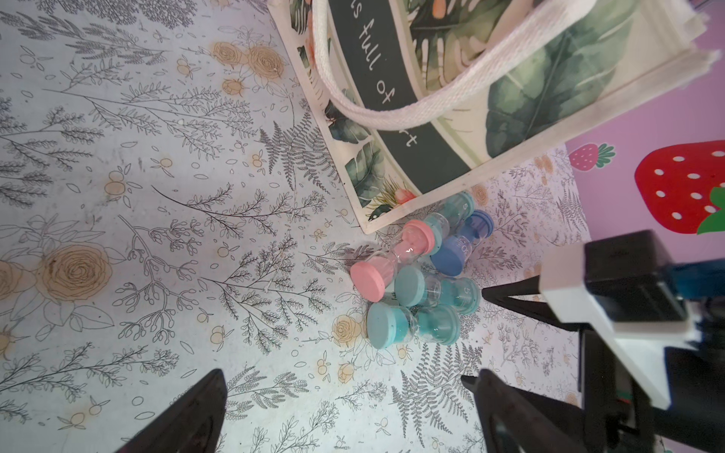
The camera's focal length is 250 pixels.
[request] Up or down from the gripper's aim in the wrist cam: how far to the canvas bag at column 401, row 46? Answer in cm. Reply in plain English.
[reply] In the end effector frame, the vertical misalignment between the approach axis and the canvas bag at column 401, row 46 is 12.1 cm up.
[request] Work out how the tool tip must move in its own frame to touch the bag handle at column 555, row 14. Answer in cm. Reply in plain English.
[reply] I can touch the bag handle at column 555, row 14 with my fingertips by moving 9.1 cm right, 11.9 cm up and 8.2 cm forward.
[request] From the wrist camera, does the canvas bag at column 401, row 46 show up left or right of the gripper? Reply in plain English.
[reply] Aligning the TCP with the canvas bag at column 401, row 46 requires a shift to the right.
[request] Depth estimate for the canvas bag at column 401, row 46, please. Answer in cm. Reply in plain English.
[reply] The canvas bag at column 401, row 46 has a depth from the camera of 19.8 cm.
